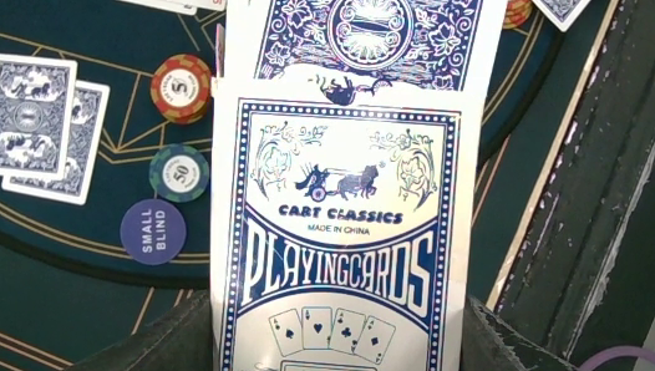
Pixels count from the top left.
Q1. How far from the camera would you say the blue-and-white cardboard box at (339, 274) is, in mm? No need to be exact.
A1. 129 mm

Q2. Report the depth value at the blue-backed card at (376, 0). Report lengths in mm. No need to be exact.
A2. 136 mm

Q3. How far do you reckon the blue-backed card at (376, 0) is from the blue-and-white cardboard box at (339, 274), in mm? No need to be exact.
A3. 69 mm

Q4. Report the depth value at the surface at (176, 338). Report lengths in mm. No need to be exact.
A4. 108 mm

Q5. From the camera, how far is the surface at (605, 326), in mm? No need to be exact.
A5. 373 mm

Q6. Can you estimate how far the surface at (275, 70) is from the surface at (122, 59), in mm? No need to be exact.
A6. 306 mm

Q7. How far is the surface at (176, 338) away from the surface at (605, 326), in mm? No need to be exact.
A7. 362 mm

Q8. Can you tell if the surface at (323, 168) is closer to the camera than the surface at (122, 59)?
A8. Yes

